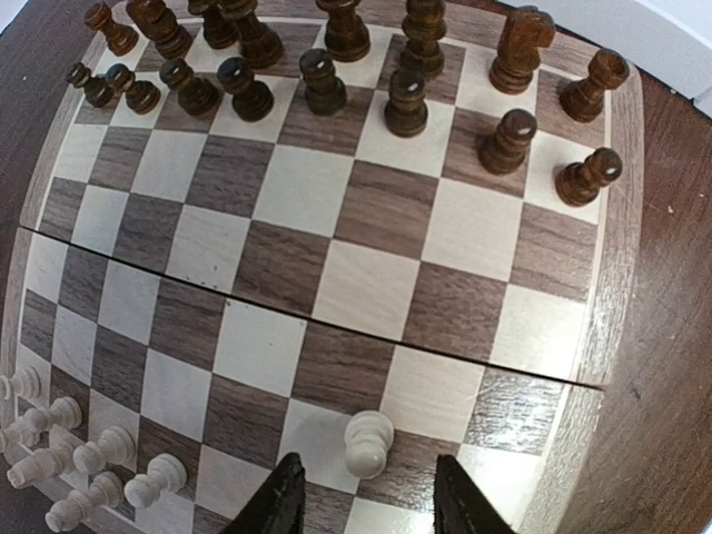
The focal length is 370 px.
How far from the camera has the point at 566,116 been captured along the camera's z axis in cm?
12.2

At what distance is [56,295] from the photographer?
13.5cm

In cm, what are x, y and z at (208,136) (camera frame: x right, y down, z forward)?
(-6.3, -5.7, 13.3)

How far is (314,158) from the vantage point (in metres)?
0.13

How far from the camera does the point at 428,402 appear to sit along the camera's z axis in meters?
0.12

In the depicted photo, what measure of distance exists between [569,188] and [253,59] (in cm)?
13.0

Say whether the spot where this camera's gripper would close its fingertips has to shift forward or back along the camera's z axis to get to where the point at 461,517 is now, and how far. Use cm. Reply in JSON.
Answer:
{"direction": "back", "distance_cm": 3.0}

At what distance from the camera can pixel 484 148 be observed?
0.387ft

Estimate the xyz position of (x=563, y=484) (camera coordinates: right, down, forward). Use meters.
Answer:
(0.073, 0.077, 0.112)

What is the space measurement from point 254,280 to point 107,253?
0.07 m

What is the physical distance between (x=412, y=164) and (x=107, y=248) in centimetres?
12.9

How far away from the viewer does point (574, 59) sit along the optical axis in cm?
12.4

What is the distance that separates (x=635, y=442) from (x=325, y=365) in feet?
0.49

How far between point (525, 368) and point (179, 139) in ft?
0.52

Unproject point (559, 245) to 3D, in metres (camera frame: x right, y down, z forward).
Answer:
(0.067, -0.012, 0.119)

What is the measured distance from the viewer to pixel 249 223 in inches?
5.06

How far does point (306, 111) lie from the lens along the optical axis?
13.1 cm

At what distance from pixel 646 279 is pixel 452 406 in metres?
0.11

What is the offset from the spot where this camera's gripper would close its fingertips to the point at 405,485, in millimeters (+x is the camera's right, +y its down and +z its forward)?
(12, 20, 25)

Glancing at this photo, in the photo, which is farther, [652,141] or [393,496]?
[652,141]

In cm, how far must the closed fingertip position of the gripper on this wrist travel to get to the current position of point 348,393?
3.3

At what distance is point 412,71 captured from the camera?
0.333 ft

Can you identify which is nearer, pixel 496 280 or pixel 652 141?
pixel 496 280

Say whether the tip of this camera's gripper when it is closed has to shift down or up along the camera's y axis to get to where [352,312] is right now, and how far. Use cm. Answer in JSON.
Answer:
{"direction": "up", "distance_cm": 4.2}
